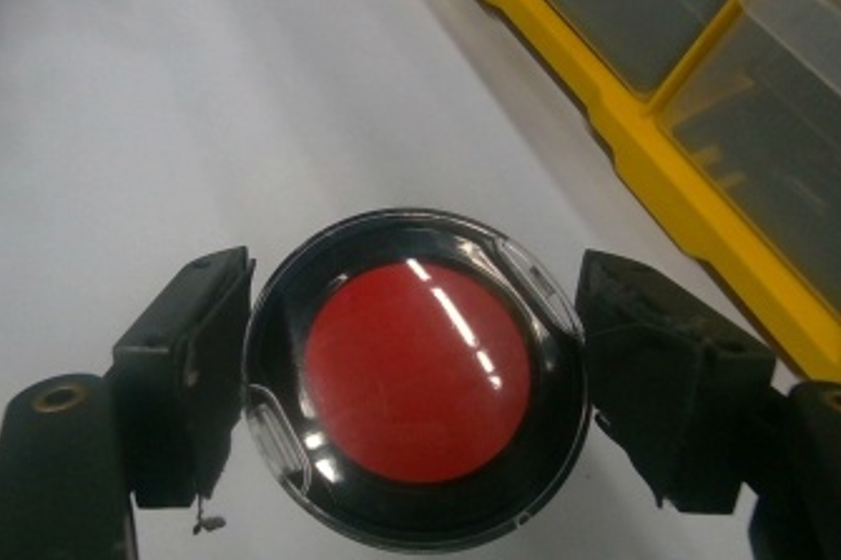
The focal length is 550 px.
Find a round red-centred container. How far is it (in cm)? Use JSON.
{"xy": [415, 400], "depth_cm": 7.7}
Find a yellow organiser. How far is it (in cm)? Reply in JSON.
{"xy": [719, 53], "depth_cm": 20.2}
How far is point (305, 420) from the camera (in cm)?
7.7
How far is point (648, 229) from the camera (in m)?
0.25
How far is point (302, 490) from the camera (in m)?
0.07
